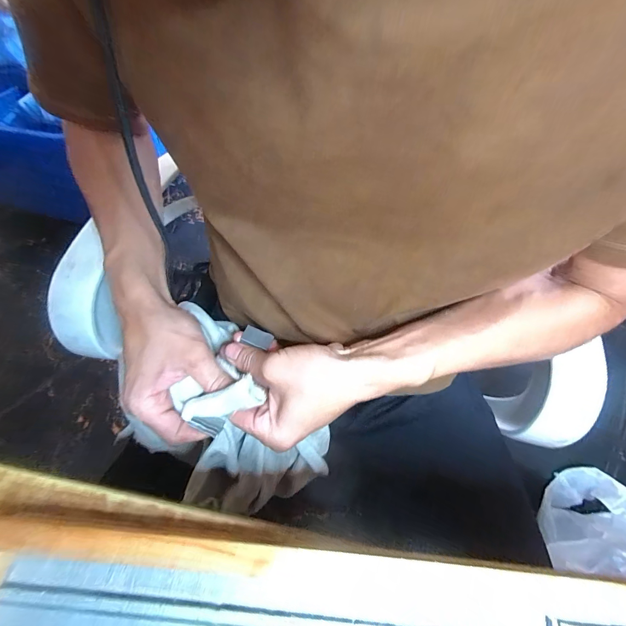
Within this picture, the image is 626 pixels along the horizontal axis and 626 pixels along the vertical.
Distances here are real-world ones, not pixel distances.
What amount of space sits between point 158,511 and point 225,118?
22.4 centimetres

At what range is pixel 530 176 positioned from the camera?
184mm

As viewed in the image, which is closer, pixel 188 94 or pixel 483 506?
pixel 188 94

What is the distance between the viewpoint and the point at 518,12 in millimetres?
127

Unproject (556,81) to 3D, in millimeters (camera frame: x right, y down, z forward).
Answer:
(108, -102, 147)

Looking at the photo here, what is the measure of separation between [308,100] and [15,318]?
4.351 ft

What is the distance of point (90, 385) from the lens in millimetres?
981

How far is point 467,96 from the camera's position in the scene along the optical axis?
155 mm

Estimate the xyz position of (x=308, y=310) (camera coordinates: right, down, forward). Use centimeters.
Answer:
(-0.5, -0.3, 32.0)

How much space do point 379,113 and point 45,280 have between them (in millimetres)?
1460

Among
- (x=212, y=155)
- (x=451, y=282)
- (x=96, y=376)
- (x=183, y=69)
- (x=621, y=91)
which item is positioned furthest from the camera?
(x=96, y=376)

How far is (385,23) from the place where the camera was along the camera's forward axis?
139 millimetres

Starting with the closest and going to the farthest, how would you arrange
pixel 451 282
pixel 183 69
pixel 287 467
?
pixel 183 69 < pixel 451 282 < pixel 287 467

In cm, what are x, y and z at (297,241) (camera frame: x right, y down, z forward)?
(-1.3, -6.1, 28.4)

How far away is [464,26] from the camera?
0.133 metres

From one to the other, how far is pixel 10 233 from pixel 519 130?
167.4cm

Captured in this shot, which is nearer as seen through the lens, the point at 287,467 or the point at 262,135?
the point at 262,135

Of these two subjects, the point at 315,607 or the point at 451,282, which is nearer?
the point at 315,607

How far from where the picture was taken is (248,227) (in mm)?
284

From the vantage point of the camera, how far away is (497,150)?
6.92 inches

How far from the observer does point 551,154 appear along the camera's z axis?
17.2 cm

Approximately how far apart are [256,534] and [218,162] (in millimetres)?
227

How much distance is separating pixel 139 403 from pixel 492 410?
0.409 m
